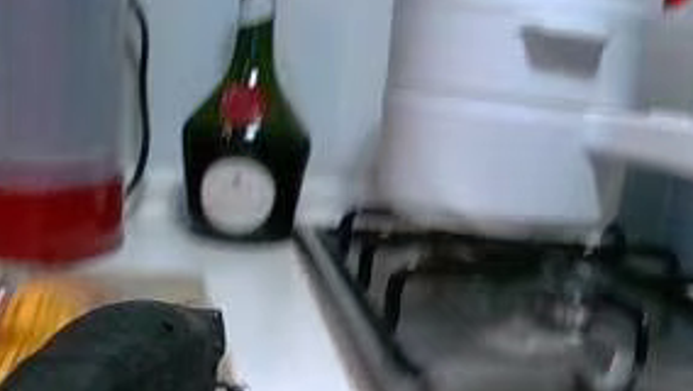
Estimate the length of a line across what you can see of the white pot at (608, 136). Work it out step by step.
Actual size ≈ 16.4 cm
Edges: (599, 228), (622, 0)
Size in pixels = √((622 - 599)² + (228 - 0)²) = 229 px
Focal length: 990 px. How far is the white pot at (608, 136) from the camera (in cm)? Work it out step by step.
Depth = focal length × actual size / size in pixels = 990 × 16.4 / 229 = 70.9 cm
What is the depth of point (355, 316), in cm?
59.0
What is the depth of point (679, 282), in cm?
71.9
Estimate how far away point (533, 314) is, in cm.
63.6
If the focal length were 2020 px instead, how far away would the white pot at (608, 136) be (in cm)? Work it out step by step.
Depth = focal length × actual size / size in pixels = 2020 × 16.4 / 229 = 144.7 cm
